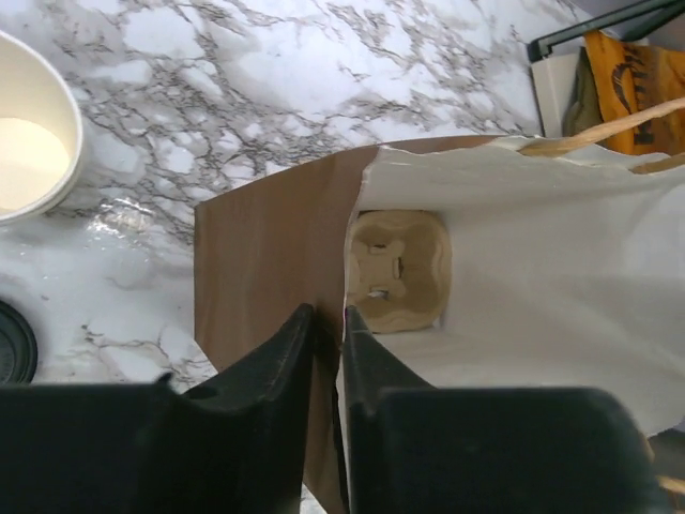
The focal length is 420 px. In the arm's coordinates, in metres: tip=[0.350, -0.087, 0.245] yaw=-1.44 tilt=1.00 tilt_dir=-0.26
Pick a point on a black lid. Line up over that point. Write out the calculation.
Black lid: pixel (17, 339)
Going straight down, the gripper lands at: (200, 289)
Gap right in the picture ≈ -0.120 m
Gap up in the picture ≈ -0.030 m
Picture right, in the arm's axes = (cos(yaw), sin(yaw)) = (cos(-1.44), sin(-1.44)) = (0.130, -0.991)
Picture up, in the arm's axes = (-sin(yaw), cos(yaw)) = (0.991, 0.130)
Move = gap right × picture right + gap up × picture up = -0.120 × (0.130, -0.991) + (-0.030) × (0.991, 0.130) = (-0.045, 0.115) m
Target = tip + move = (0.350, -0.087) + (-0.045, 0.115) = (0.305, 0.028) m
Length of the move = √((-0.045)² + 0.115²) = 0.123 m
Lined up to begin with (within 0.02 m)? 0.123 ≥ 0.02, so no
